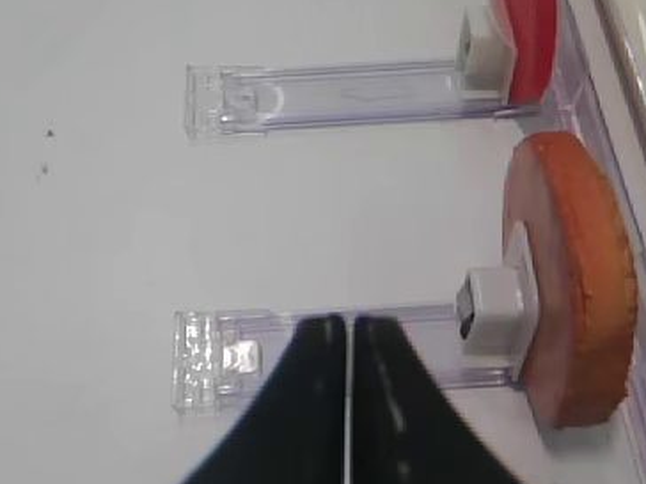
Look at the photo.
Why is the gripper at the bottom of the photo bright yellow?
The gripper isn't yellow; it is mostly black.

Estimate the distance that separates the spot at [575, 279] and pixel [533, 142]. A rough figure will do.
About 58 millimeters

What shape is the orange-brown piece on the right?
It looks like a thick disc with a rounded edge, seen at an angle.

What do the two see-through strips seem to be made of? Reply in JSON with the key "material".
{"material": "clear plastic"}

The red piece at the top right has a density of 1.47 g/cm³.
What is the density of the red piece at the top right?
1.47 g/cm³

